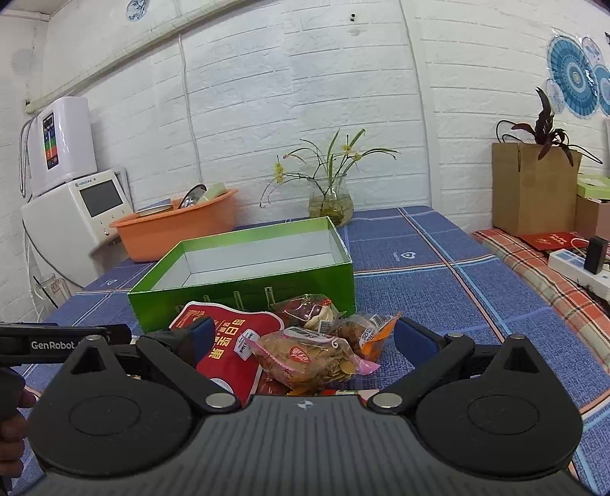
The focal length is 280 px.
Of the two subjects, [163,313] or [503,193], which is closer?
[163,313]

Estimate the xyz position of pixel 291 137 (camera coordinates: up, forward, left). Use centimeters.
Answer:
(30.3, 74.3, 4.2)

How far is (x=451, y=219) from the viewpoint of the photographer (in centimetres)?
77.1

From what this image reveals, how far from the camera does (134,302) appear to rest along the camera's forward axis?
0.307 m

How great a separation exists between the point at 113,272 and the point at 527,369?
2.597 feet

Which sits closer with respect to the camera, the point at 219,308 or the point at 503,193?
the point at 219,308

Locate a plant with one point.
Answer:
(544,130)

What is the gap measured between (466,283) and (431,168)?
0.488 metres

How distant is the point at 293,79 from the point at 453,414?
2.656 feet

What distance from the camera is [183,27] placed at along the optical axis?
0.608m

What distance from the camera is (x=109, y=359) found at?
0.202 ft

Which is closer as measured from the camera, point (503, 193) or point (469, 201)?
point (503, 193)

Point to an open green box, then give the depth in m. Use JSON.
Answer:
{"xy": [244, 293], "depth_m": 0.305}

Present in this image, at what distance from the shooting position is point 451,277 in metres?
0.366

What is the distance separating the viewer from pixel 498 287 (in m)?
0.313

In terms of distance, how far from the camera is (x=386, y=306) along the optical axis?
332 mm

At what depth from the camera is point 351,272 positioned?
30.4cm

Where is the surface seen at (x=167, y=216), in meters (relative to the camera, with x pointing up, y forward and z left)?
(0.069, 0.562, 0.301)

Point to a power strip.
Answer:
(579, 267)

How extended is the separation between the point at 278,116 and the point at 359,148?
0.241m

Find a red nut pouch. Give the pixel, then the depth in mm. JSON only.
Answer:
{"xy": [228, 343], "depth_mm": 219}
